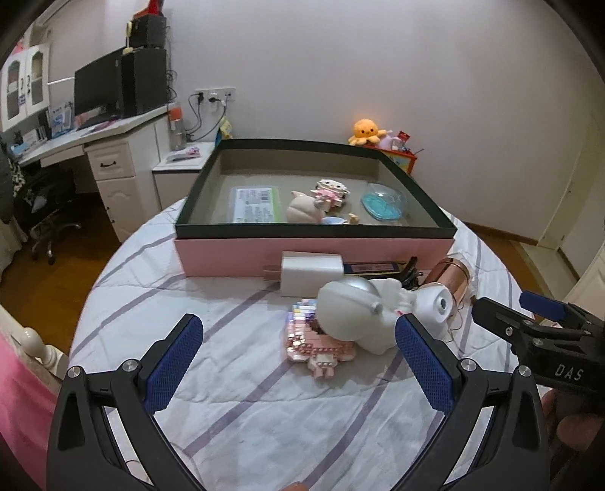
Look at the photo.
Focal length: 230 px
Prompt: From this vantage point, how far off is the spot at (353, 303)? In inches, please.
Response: 5.0in

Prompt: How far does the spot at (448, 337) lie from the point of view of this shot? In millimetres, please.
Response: 176mm

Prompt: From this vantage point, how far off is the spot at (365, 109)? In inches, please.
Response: 44.7in

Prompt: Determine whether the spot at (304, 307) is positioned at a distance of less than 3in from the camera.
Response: no

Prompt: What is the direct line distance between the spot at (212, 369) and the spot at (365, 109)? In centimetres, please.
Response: 140.7cm

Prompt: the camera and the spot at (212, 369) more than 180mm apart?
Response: no

